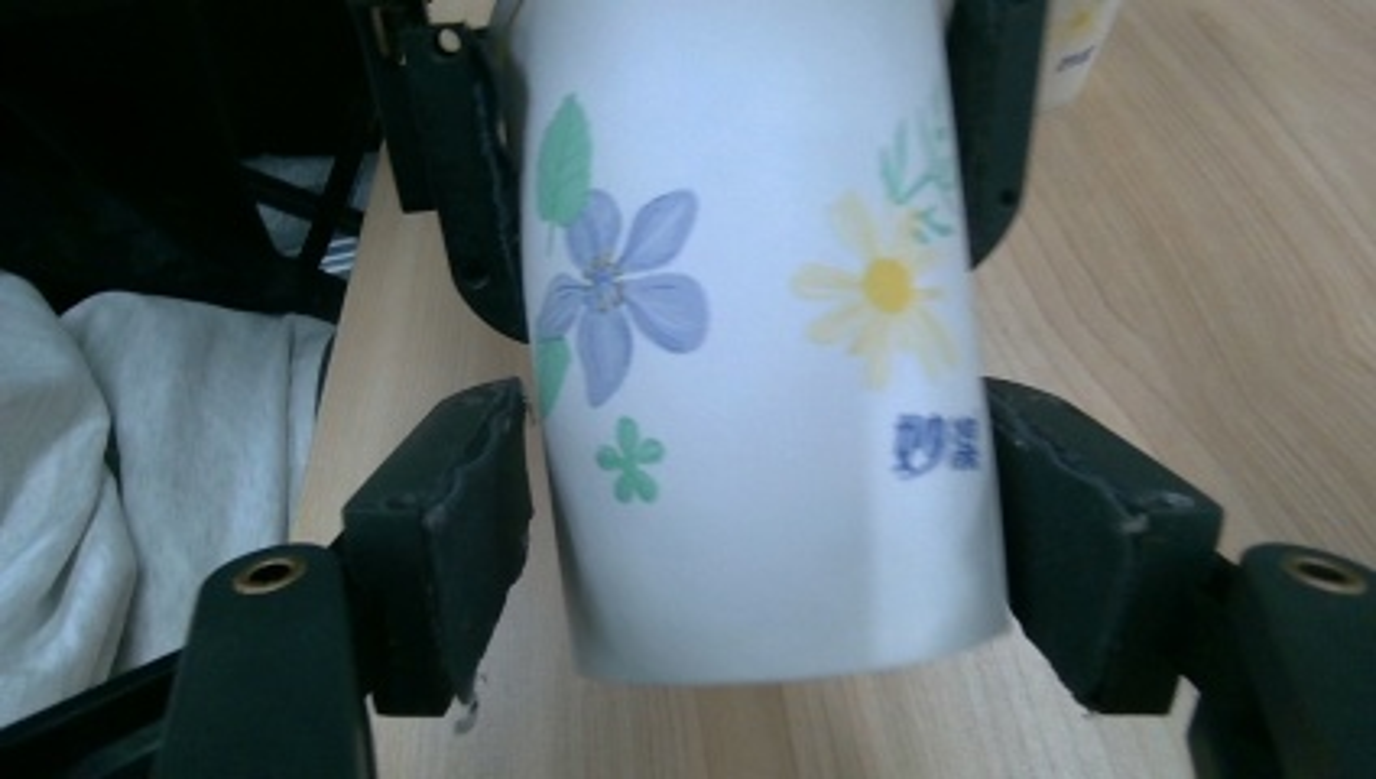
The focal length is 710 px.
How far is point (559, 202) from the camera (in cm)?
7.3
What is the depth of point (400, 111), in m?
0.088
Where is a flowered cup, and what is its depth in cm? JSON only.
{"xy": [741, 228], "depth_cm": 6.7}
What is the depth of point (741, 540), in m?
0.066
